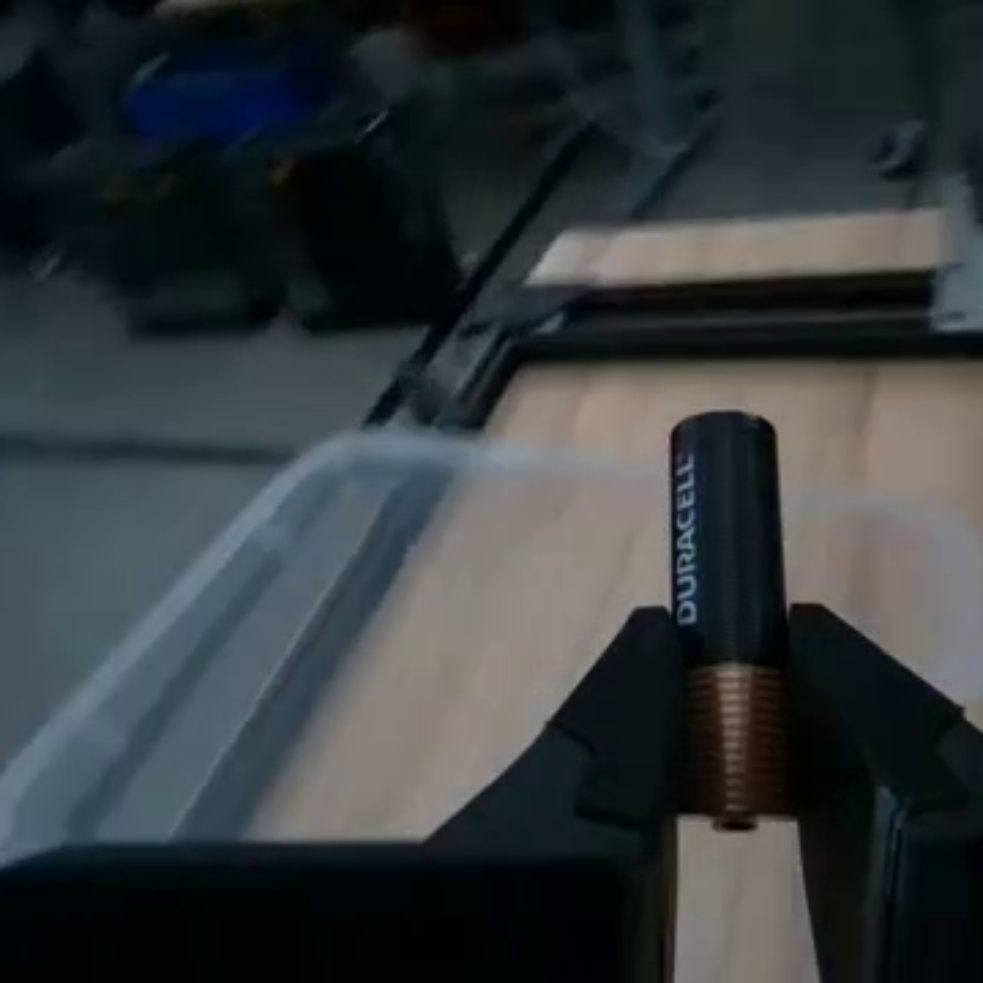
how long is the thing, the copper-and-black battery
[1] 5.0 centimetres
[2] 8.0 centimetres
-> 1
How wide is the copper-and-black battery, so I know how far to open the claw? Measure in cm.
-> 1.2 centimetres
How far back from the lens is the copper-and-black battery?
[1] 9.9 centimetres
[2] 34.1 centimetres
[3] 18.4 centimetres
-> 1
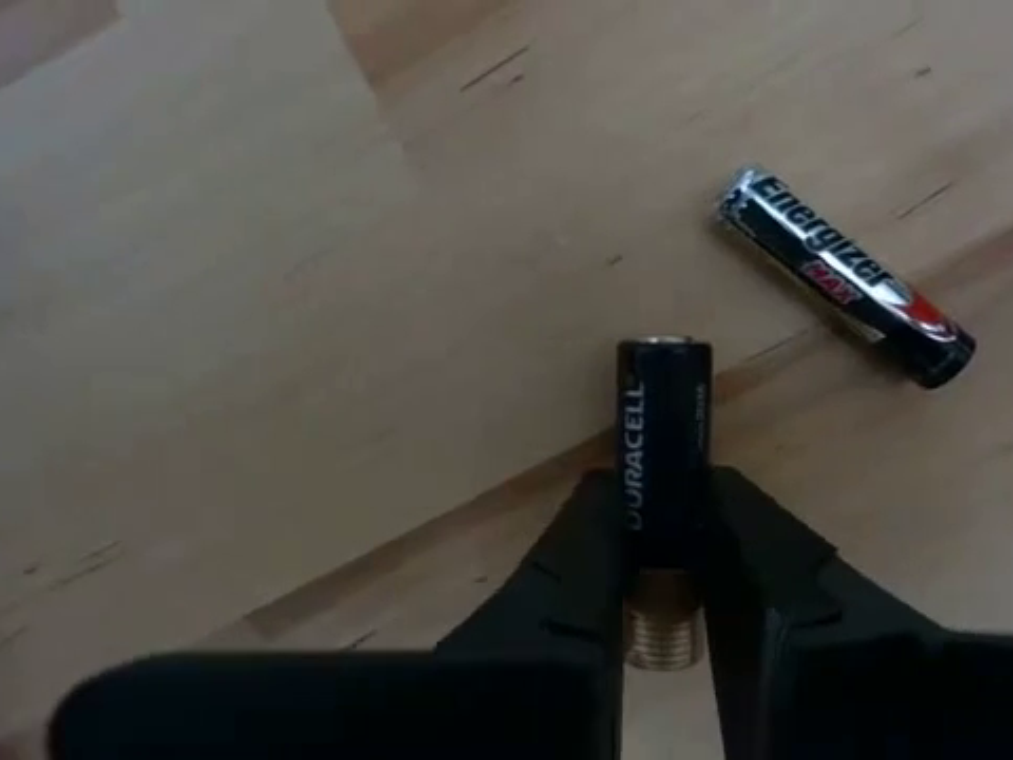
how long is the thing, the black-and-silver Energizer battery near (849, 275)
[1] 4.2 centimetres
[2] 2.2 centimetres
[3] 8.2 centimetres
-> 1
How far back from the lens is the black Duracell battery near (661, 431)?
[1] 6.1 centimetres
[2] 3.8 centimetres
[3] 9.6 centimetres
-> 3
